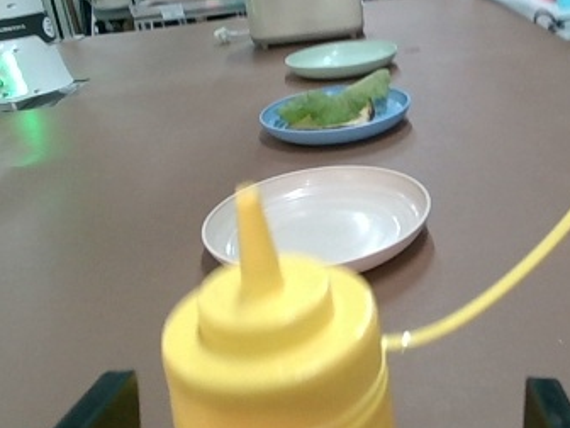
[request] I'm aiming for the bottle near (x=272, y=354): left or right from here?
[reply] left
[request] What's the range from the camera to the bottle near (x=272, y=354), in centimetres? Roughly is fine.
[reply] 16
